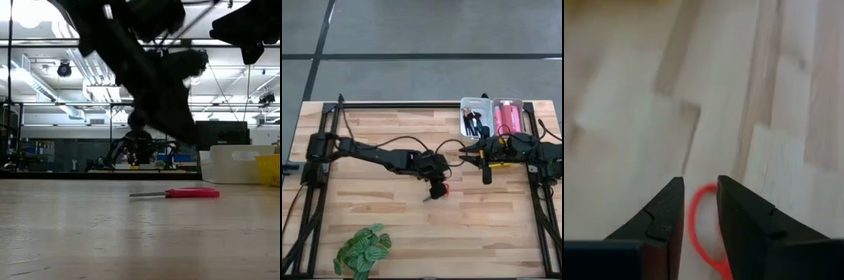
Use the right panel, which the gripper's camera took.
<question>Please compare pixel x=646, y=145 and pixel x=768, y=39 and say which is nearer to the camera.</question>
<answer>Pixel x=646, y=145.</answer>
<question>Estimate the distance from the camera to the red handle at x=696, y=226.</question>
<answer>170 mm.</answer>
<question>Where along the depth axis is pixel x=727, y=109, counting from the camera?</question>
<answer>208 mm.</answer>
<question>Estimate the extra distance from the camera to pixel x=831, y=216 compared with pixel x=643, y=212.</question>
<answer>126 mm.</answer>
